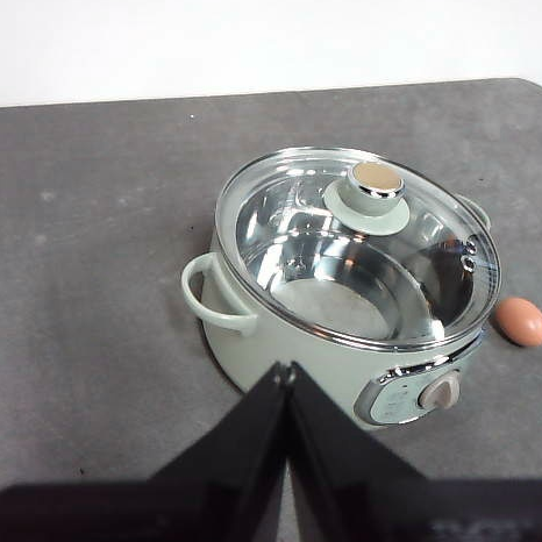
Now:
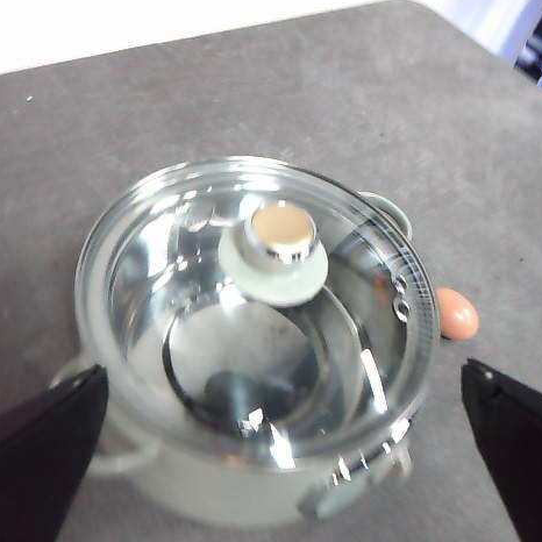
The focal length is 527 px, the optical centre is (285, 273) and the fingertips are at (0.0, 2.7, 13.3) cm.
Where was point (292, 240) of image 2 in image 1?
[383, 187]
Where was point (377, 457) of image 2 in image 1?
[429, 368]
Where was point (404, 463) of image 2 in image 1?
[452, 389]
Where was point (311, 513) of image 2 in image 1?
[367, 416]
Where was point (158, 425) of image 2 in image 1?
[262, 296]
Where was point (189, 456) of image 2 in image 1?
[282, 319]
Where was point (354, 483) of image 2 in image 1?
[405, 387]
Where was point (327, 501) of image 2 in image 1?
[381, 402]
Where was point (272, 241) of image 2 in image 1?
[368, 185]
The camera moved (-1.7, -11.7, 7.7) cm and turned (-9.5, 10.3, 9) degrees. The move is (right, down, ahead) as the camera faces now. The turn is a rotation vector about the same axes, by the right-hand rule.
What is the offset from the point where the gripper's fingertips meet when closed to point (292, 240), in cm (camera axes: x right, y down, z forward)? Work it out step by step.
Same point in image 1: (383, 187)
Lens distortion: small
Without the rotation = (383, 187) rotated by (9.5, -10.3, -9) degrees = (267, 89)
Disparity in y = 89 - 240 = -151 px
Pixels from centre = 89 - 273 = -184 px
Depth = (focal length * move down - pixels from centre * move ahead) / disparity = (527 * (-11.7) - (-184) * 7.7) / (-151) = (-6165.9 - (-1416.8)) / (-151) = -4749.1 / (-151) = 31.5 cm
Right of the camera = (x - centre x) * depth / focal length = (292 - 285) * 31.5 / 527 = 0.4 cm
Down from the camera = (y - centre y) * depth / focal length = (240 - 273) * 31.5 / 527 = -2.0 cm
Offset = (right, down, depth) - fingertips = (0.4, -2.0, 31.5) - (0.0, 2.7, 13.3) = (0.4, -4.7, 18.2) cm
Would the fingertips close on that exact spot? no
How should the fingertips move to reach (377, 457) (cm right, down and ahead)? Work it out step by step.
Same point in image 1: (429, 368)
Lens distortion: small
Without the rotation = (429, 368) rotated by (9.5, -10.3, -9) degrees = (336, 263)
Disparity in y = 263 - 457 = -194 px
Pixels from centre = 263 - 273 = -10 px
Depth = (focal length * move down - pixels from centre * move ahead) / disparity = (527 * (-11.7) - (-10) * 7.7) / (-194) = (-6165.9 - (-77)) / (-194) = -6088.9 / (-194) = 31.4 cm
Right of the camera = (x - centre x) * depth / focal length = (377 - 285) * 31.4 / 527 = 5.5 cm
Down from the camera = (y - centre y) * depth / focal length = (457 - 273) * 31.4 / 527 = 11.0 cm
Offset = (right, down, depth) - fingertips = (5.5, 11.0, 31.4) - (0.0, 2.7, 13.3) = (5.5, 8.3, 18.1) cm
Would the fingertips close on that exact spot? no
